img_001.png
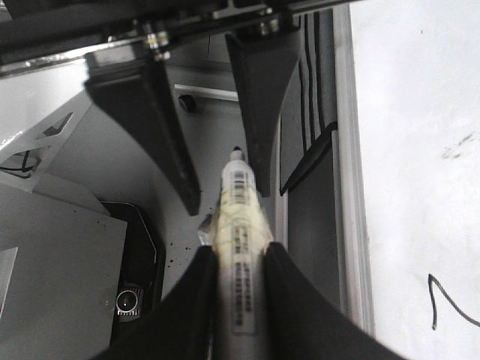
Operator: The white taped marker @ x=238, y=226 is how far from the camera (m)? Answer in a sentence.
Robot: That's 0.117 m.
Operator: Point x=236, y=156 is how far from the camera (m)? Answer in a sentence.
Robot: The camera is 0.161 m from point x=236, y=156.
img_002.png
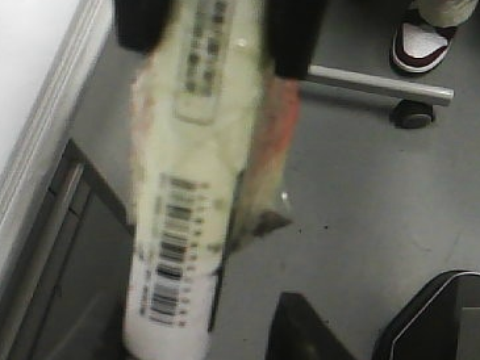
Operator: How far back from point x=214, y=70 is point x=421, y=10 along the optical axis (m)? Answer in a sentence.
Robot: My estimate is 1.064 m.
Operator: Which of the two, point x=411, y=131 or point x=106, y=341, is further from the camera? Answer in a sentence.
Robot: I think point x=411, y=131.
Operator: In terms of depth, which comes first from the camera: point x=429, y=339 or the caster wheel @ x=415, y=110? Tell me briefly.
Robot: Point x=429, y=339, by the look of it.
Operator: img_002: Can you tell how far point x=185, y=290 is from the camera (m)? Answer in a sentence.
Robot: Its depth is about 0.096 m.
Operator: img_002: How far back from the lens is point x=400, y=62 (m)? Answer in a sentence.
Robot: I'd say 1.198 m.
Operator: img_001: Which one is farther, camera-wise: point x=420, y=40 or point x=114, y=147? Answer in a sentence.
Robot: That's point x=114, y=147.
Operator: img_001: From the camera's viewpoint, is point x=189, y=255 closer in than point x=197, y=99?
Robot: Yes.
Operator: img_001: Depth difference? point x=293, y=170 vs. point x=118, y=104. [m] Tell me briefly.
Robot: 0.515 m more distance.
